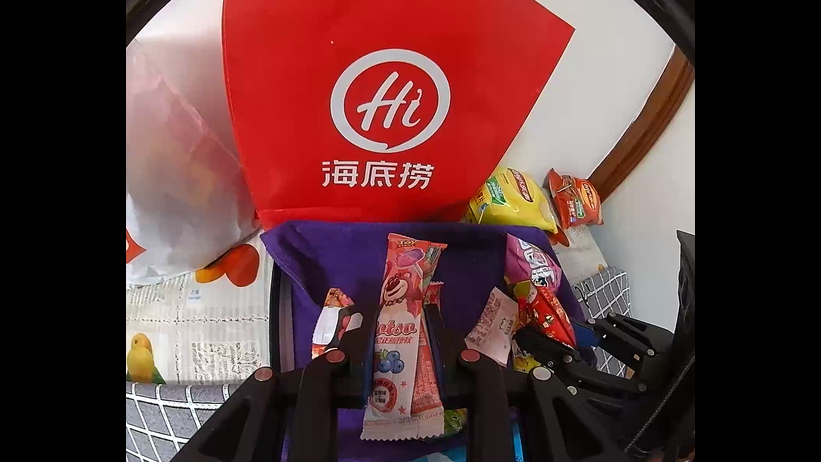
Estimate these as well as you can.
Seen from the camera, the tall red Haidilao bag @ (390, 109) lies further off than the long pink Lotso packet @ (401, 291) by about 3.9 cm.
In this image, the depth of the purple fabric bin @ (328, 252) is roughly 22.3 cm.
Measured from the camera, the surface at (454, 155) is 19.8 cm away.
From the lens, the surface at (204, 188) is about 14.3 cm away.
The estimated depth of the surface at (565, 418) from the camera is 4.3 cm.
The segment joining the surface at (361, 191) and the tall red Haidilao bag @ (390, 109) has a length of 8.0 cm.
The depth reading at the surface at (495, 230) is 27.9 cm.
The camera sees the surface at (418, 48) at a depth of 11.7 cm.
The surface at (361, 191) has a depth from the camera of 20.7 cm.
